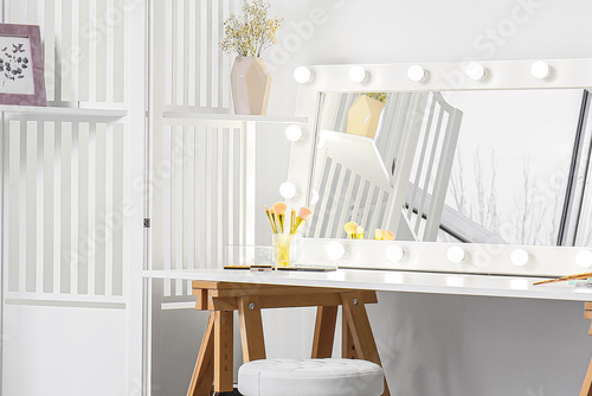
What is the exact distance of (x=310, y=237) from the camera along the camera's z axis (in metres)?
4.67

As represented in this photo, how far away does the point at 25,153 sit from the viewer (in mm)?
4673

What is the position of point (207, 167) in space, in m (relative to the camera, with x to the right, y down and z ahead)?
(-0.31, -0.11, 4.74)

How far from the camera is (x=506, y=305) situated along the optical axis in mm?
4431

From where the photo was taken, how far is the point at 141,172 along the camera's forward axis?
4448mm

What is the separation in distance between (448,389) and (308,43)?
4.51ft

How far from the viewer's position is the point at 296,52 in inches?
196

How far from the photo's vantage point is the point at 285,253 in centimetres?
436

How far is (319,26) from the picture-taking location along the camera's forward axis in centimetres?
493

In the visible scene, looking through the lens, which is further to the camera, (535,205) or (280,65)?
(280,65)

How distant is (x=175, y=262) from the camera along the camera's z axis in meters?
4.64

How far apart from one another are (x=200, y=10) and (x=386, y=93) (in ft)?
2.36

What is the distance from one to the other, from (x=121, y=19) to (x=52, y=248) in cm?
87

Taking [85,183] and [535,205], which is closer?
[535,205]

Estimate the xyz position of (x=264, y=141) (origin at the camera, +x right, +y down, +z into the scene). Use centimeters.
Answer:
(-12, -21, 504)

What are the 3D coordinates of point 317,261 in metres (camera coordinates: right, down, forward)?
(0.08, 0.22, 4.65)

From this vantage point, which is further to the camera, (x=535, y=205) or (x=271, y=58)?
(x=271, y=58)

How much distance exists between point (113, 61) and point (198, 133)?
1.25 ft

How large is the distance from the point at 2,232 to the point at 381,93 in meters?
1.39

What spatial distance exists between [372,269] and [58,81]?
1245 mm

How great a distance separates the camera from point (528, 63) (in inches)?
168
